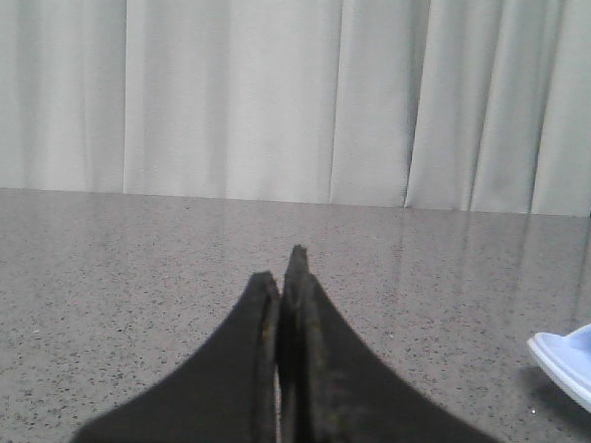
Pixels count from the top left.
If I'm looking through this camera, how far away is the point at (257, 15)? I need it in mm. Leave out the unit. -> 678
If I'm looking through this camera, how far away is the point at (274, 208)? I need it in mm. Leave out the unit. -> 727
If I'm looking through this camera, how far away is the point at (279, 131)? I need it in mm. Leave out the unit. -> 725
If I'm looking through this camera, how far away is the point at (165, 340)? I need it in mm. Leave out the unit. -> 354
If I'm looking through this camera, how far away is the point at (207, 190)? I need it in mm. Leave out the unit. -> 756
